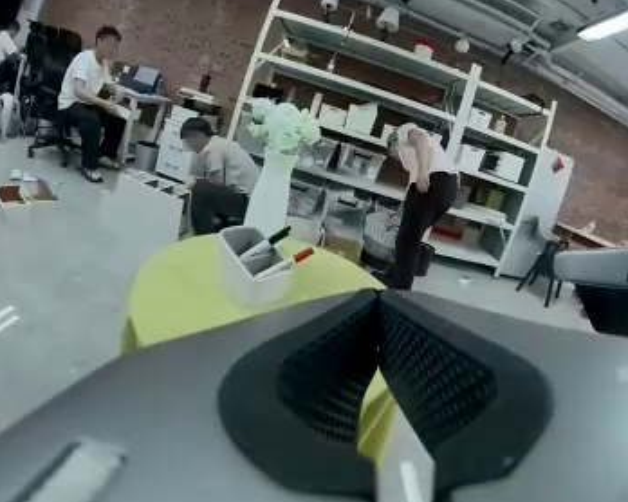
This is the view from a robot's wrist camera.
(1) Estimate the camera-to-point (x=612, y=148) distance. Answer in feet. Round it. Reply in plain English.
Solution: About 8 ft from the camera.
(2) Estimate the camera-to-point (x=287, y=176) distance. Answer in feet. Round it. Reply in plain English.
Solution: About 2 ft from the camera.
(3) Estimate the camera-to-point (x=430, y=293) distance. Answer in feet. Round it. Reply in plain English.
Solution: About 7 ft from the camera.
